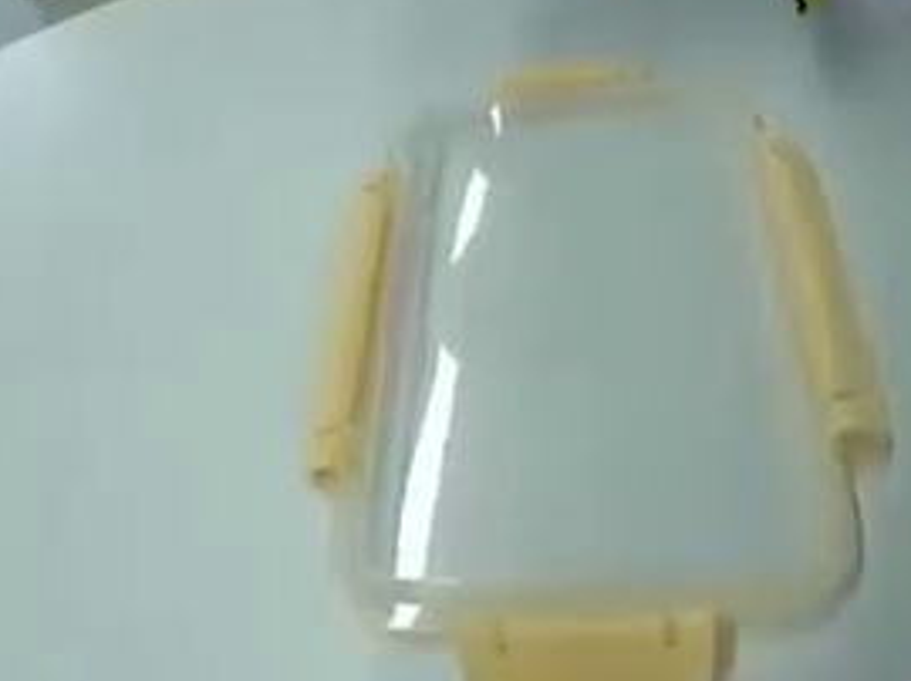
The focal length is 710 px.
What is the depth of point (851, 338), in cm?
19.2
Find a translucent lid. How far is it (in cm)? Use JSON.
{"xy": [592, 399], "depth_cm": 20.3}
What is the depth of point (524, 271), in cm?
23.1
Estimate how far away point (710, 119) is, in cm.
25.1
